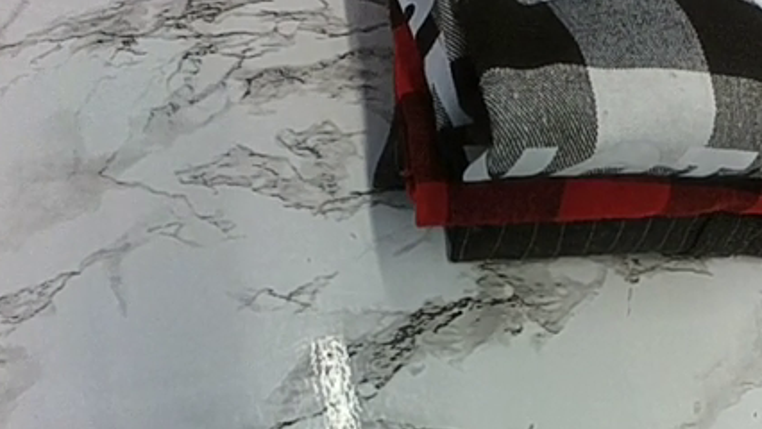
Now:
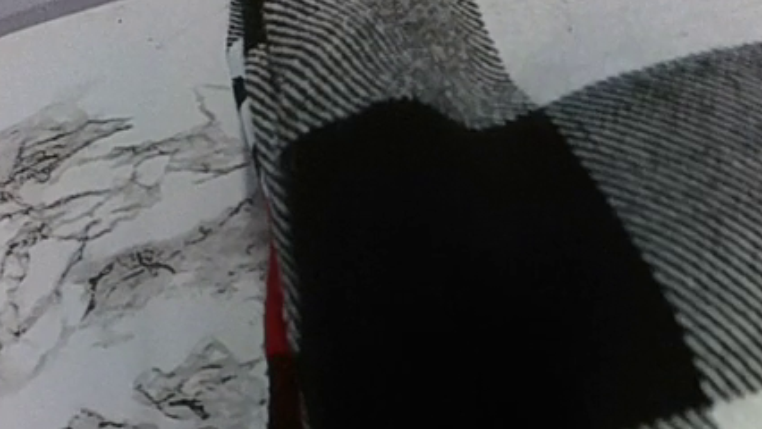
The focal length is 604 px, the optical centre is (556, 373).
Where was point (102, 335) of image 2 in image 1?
[255, 109]
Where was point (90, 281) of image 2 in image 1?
[246, 80]
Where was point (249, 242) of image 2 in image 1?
[351, 74]
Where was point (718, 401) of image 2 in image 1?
[588, 65]
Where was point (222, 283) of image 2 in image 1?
[334, 92]
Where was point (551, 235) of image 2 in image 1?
[546, 28]
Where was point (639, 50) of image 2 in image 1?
out of view
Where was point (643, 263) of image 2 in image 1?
[571, 36]
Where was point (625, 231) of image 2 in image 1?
[567, 30]
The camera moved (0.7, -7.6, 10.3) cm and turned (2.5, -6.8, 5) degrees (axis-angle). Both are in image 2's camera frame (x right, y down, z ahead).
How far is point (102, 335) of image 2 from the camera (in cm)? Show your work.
Same point in image 1: (255, 109)
Lens distortion: too large to triangulate
Estimated depth ≈ 11.7 cm
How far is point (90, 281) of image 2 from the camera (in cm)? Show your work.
Same point in image 1: (246, 80)
Lens distortion: too large to triangulate
Estimated depth ≈ 11.9 cm
